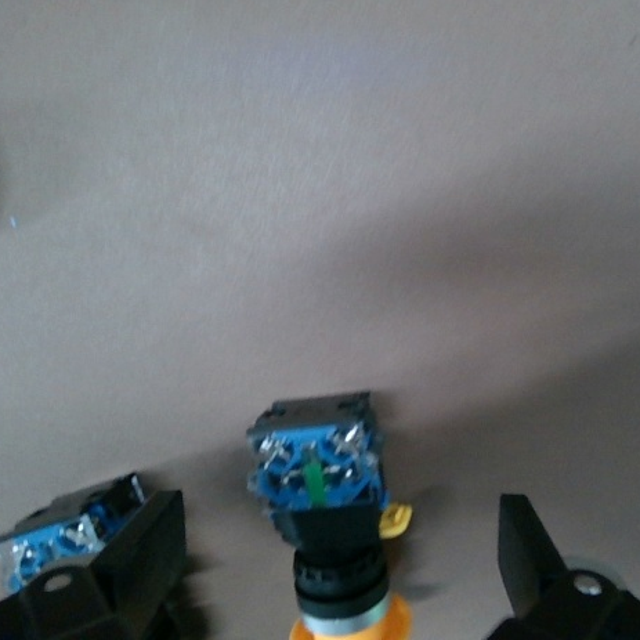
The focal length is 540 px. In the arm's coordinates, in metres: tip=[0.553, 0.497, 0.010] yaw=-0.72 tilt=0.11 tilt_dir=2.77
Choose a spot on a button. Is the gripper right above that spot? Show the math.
Button: pixel (321, 509)
Spot straight below the gripper: (347, 505)
Error right in the image ≈ -0.005 m
Error up in the image ≈ 0.006 m
Image right, in the arm's axes = (cos(yaw), sin(yaw)) = (cos(-0.72), sin(-0.72)) = (0.752, -0.659)
Image up, in the arm's axes = (-sin(yaw), cos(yaw)) = (0.659, 0.752)
Move = error right × image right + error up × image up = -0.005 × (0.752, -0.659) + 0.006 × (0.659, 0.752) = (0.000, 0.008) m
Target = tip + move = (0.553, 0.497) + (0.000, 0.008) = (0.553, 0.505) m
Distance to move = √(0.000² + 0.008²) = 0.008 m
Lined up (within 0.02 m)? 0.008 < 0.02, so yes
